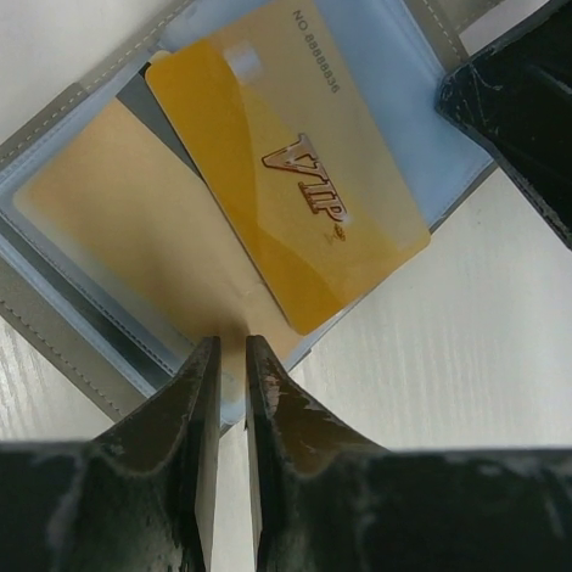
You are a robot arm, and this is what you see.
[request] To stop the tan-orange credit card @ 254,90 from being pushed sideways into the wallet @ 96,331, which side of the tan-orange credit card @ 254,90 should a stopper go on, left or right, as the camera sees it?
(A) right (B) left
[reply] B
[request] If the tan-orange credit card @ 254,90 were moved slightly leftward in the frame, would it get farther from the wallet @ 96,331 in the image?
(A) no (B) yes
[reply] A
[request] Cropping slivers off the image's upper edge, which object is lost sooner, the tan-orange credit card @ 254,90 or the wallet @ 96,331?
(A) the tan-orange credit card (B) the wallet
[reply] A
